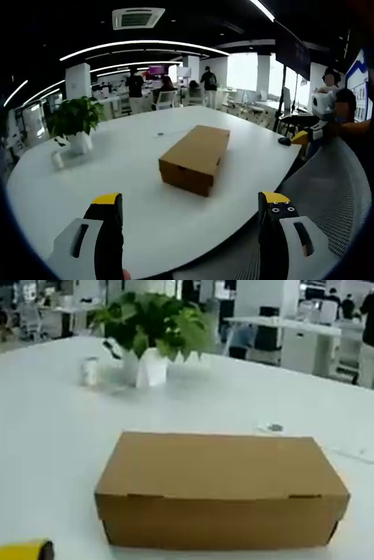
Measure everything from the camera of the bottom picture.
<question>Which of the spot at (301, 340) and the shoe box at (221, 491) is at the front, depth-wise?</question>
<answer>The shoe box at (221, 491)</answer>
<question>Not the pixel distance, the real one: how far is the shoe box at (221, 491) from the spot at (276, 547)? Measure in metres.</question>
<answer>0.116 m</answer>
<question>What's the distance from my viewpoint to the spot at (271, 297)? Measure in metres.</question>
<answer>5.293 m</answer>
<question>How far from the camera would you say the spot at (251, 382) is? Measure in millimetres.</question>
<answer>1022 mm</answer>
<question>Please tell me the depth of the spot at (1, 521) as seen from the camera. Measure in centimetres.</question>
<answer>36.7 cm</answer>
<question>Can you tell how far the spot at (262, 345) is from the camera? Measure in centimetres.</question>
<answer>480.2 cm</answer>
